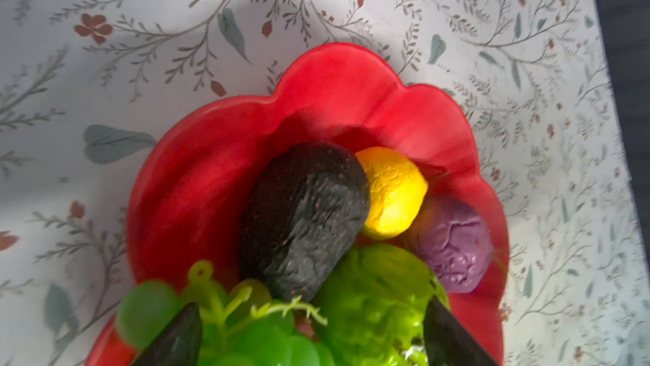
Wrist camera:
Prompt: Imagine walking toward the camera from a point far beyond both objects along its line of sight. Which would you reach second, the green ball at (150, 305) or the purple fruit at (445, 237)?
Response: The green ball.

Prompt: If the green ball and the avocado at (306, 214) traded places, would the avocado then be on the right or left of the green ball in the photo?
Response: Left.

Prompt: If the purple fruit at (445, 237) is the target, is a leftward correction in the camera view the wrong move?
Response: Yes.

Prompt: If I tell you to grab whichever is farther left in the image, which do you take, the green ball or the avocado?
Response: The green ball.

